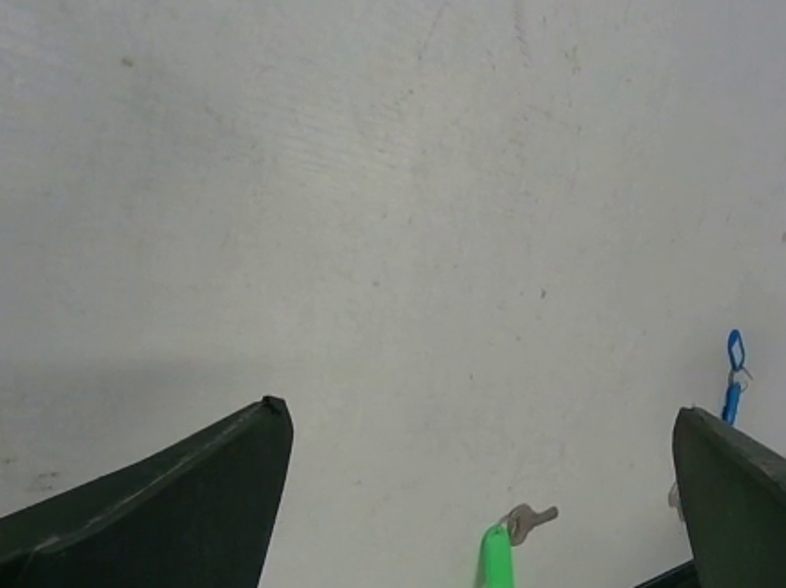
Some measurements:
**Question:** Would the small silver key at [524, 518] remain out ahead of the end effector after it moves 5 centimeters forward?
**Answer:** Yes

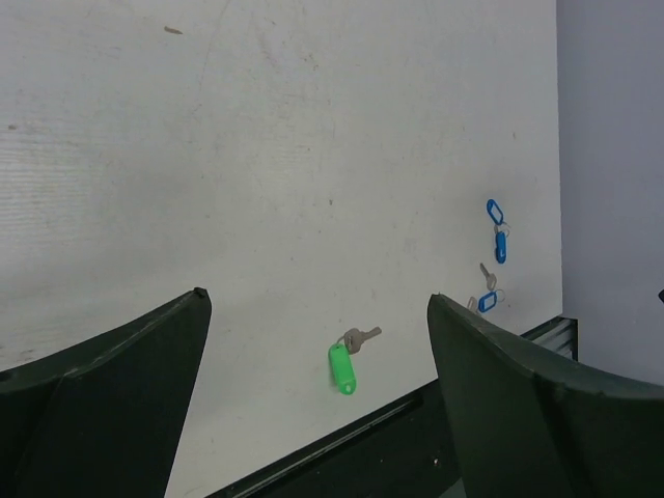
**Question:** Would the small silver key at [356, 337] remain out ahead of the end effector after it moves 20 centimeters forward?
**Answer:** No

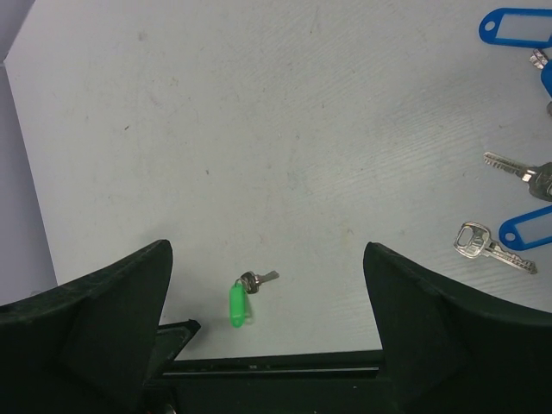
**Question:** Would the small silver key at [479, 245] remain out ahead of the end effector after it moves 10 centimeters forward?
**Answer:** No

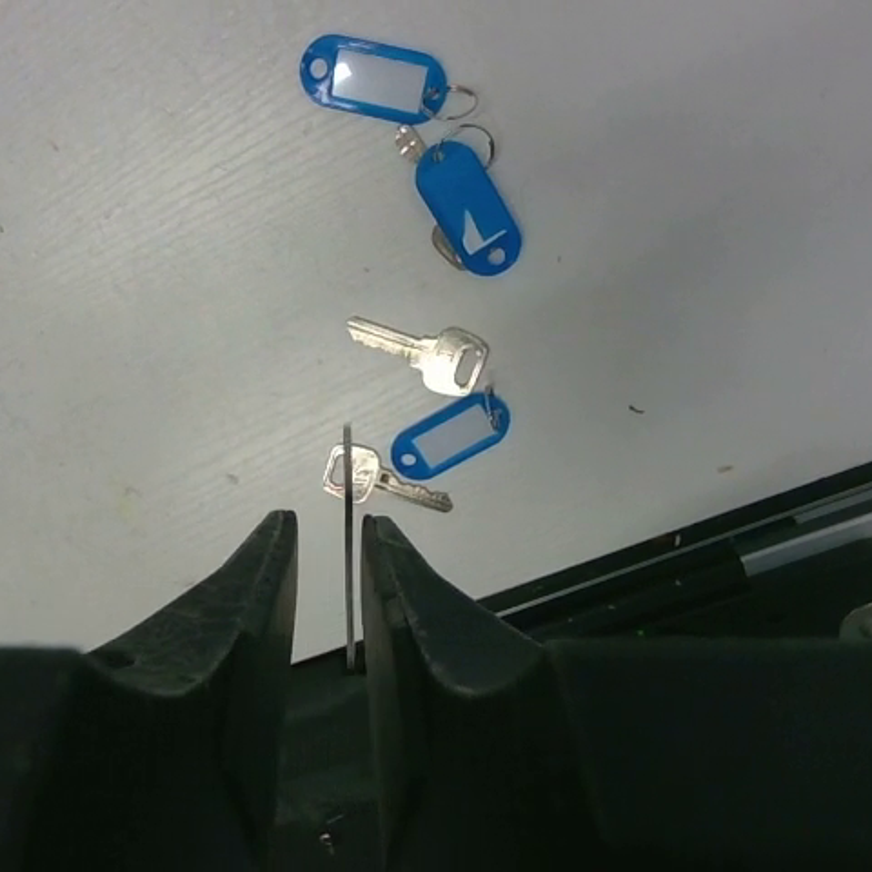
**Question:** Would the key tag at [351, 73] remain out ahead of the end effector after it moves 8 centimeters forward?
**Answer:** Yes

